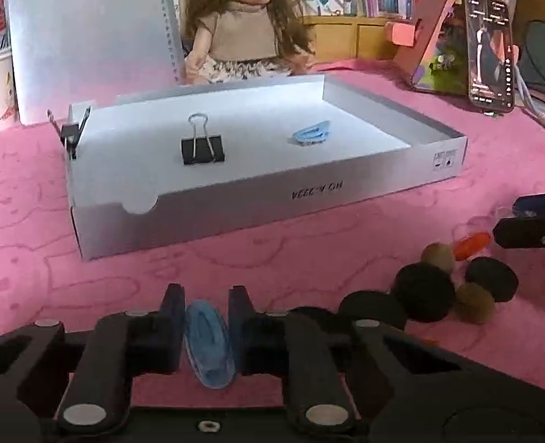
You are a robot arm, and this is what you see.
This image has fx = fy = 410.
Which lies at the greater depth: the point at (x=459, y=40) or the point at (x=253, y=100)?
The point at (x=459, y=40)

Along the viewing direction, how far away is the white box near (x=267, y=201) in m?
0.247 metres

what is distance of the blue oval clip near (x=210, y=353) to the camera
(Unit: m)
0.141 metres

